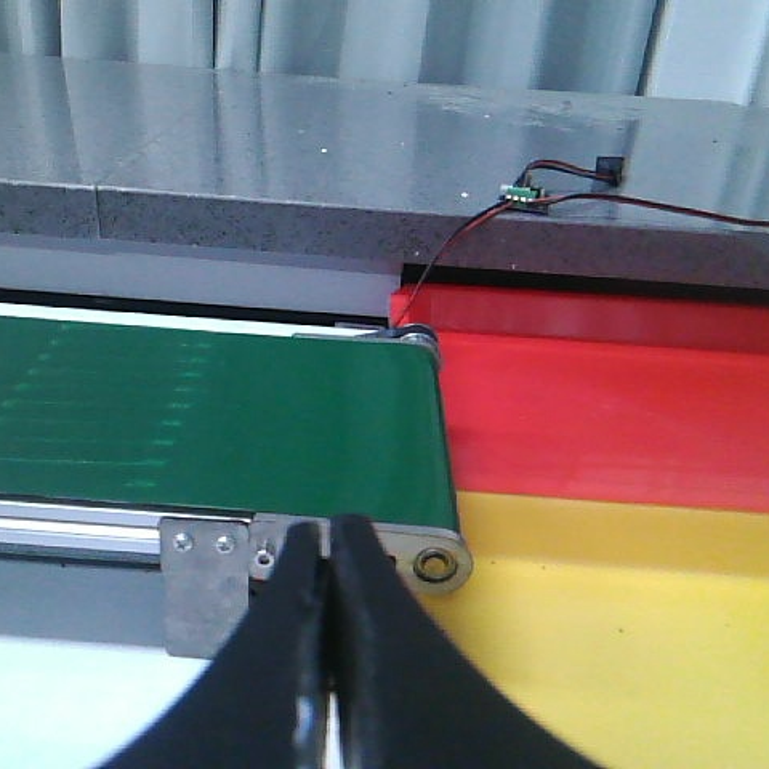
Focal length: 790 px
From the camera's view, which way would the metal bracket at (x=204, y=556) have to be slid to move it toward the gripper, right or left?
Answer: Right
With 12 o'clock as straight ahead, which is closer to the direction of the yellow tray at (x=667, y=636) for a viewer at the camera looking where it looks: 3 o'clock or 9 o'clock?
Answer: 3 o'clock
